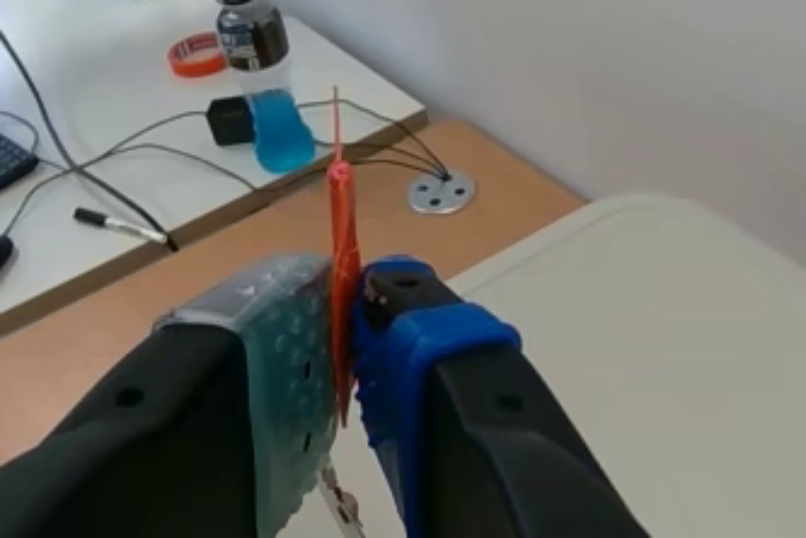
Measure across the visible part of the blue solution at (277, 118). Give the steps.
True size ≈ 9.4 cm
Edges: (271, 90), (290, 170)
Size in pixels = √((290 − 271)² + (170 − 90)²) = 82 px
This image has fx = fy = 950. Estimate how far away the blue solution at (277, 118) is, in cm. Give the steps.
Depth = focal length × true size / size in pixels = 950 × 9.4 / 82 = 108.9 cm
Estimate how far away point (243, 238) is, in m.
1.018
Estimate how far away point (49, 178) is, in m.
1.143
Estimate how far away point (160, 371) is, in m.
0.094
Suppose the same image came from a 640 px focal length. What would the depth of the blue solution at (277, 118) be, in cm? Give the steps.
Depth = focal length × true size / size in pixels = 640 × 9.4 / 82 = 73.4 cm
